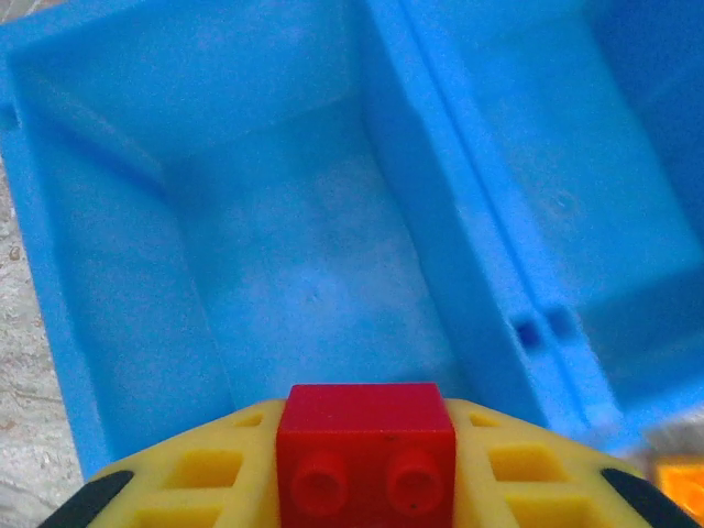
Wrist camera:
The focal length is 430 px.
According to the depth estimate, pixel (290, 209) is 25.5 centimeters from the camera.
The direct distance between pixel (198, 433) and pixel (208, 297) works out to 18.5 centimeters.
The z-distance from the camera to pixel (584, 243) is 24.5 centimeters.
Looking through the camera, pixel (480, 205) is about 14.1 centimeters away.
